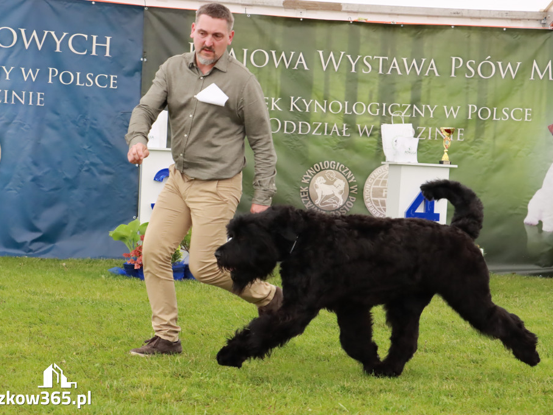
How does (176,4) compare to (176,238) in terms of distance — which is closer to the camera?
(176,238)

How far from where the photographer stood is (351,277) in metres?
3.70

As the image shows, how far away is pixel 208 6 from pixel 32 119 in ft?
16.7

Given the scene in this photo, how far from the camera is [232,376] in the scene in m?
3.77

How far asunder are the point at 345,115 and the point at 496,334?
542 centimetres

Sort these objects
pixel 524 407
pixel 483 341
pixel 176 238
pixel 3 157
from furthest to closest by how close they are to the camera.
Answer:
1. pixel 3 157
2. pixel 483 341
3. pixel 176 238
4. pixel 524 407

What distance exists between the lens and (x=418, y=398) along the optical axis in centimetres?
361

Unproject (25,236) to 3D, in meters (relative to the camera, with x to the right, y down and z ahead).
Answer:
(-3.12, 0.36, 8.36)

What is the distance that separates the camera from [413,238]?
3.79 m

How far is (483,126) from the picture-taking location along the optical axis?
29.6 feet

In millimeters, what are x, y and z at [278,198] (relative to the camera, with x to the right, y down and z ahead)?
(31, -122, 8767)

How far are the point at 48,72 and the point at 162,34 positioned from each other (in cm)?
148

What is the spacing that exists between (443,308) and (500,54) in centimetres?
415

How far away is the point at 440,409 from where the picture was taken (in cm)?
344

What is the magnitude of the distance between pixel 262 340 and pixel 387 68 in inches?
243

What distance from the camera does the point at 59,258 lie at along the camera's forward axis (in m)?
8.42

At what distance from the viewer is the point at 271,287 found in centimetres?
440

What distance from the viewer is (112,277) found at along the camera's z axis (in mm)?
7305

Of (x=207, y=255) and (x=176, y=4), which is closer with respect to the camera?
(x=207, y=255)

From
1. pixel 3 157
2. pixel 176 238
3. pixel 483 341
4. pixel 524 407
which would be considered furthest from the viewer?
pixel 3 157

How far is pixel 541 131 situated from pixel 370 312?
19.8 feet

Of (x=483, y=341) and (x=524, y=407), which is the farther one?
(x=483, y=341)

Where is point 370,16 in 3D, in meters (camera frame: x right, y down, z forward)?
(1.23, -2.52, 8.91)
